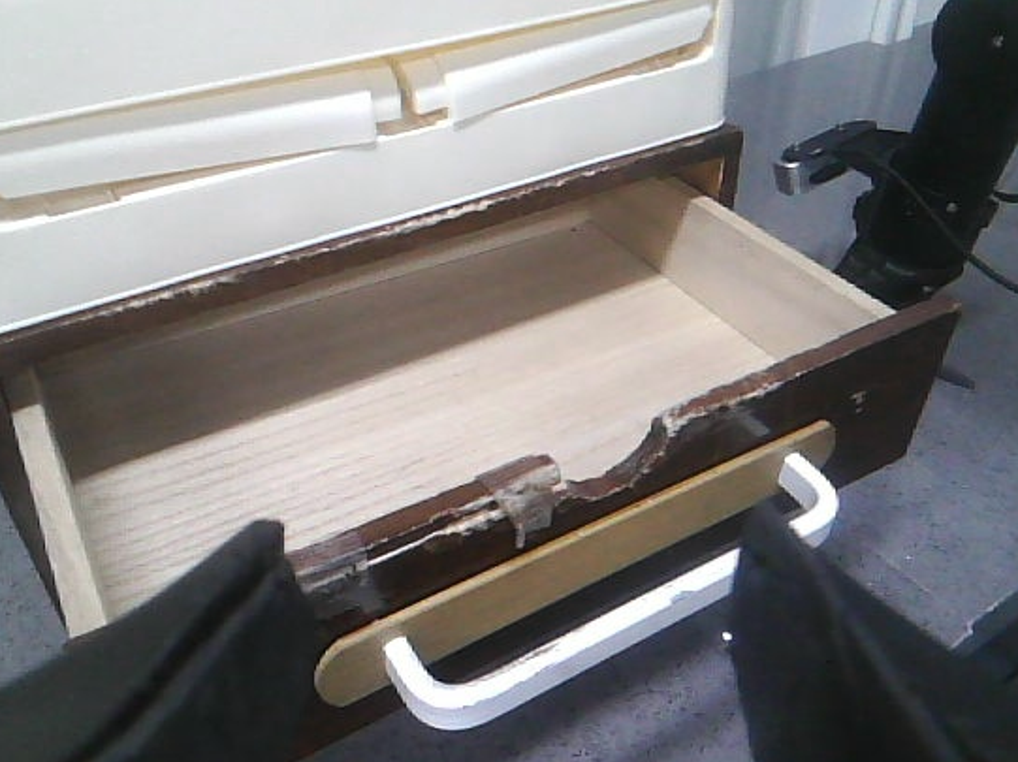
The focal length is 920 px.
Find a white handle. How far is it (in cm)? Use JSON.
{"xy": [446, 706], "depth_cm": 25.5}
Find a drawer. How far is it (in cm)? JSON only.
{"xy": [452, 405], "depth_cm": 41.1}
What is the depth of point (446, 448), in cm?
38.7
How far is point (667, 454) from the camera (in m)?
0.299
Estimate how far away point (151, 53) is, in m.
0.283
